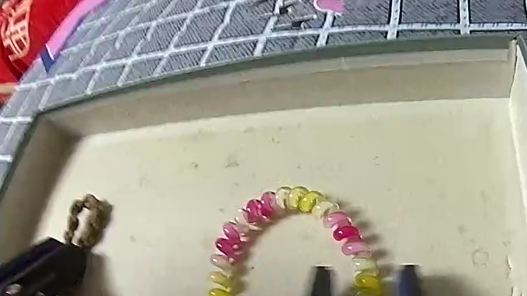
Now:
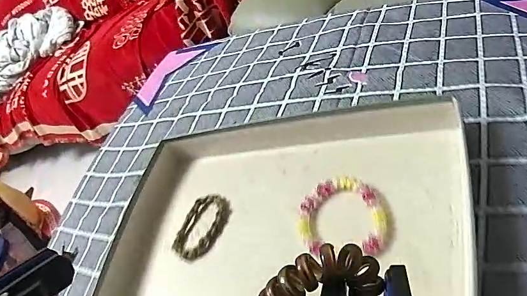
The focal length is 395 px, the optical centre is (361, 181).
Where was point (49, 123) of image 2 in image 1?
out of view
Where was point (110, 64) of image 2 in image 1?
[53, 14]
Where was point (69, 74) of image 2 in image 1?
[12, 27]
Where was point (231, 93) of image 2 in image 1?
[144, 34]
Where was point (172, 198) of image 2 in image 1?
[48, 201]
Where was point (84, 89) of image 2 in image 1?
[27, 43]
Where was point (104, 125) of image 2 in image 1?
hidden
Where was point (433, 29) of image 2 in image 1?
out of view
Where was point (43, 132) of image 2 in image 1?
out of view
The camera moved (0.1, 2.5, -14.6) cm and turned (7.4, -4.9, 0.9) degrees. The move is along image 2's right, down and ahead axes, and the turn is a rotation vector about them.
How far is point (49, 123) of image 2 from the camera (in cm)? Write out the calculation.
Match in image 1: out of view, so can't triangulate
Estimated depth ≈ 134.3 cm
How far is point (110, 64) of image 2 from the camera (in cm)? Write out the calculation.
Match in image 1: (53, 14)
Lens distortion: too large to triangulate
Estimated depth ≈ 110.9 cm
